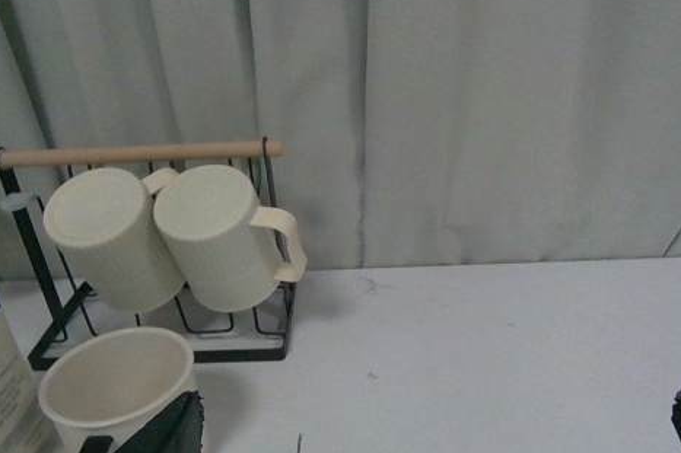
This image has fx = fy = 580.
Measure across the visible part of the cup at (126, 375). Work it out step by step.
Physical size ≈ 9.6 cm
Opposite edges: (56, 426), (182, 336)
Size in pixels = √((182 - 56)² + (426 - 336)²) = 155 px
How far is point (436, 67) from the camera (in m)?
0.496
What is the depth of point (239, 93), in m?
0.501
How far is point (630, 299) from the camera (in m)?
0.579
